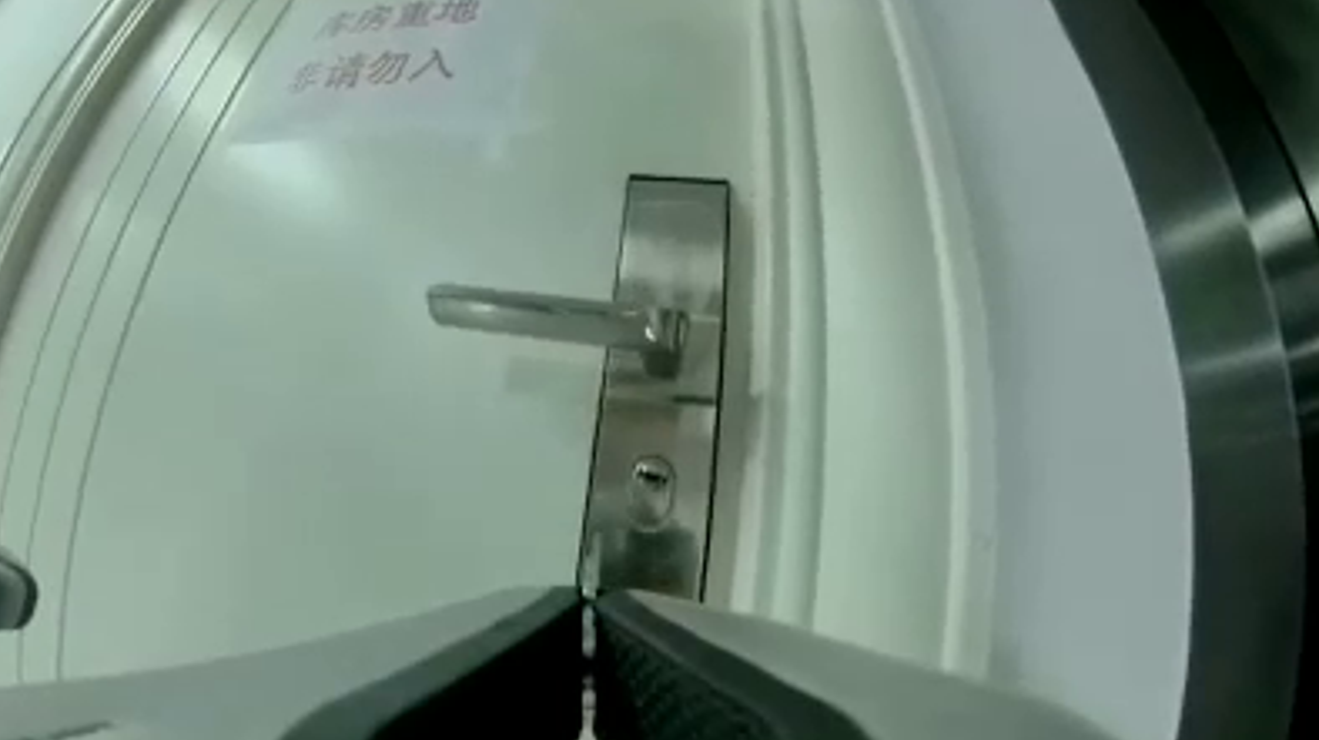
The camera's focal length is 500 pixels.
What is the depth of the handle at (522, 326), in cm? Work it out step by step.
True size ≈ 12.5 cm
Opposite edges: (433, 316), (679, 344)
Size in pixels = √((679 − 433)² + (344 − 316)²) = 248 px
Distance from the camera = focal length × true size / size in pixels = 500 × 12.5 / 248 = 25.2 cm
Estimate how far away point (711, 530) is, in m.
0.253
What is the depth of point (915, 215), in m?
0.254
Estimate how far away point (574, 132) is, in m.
0.363
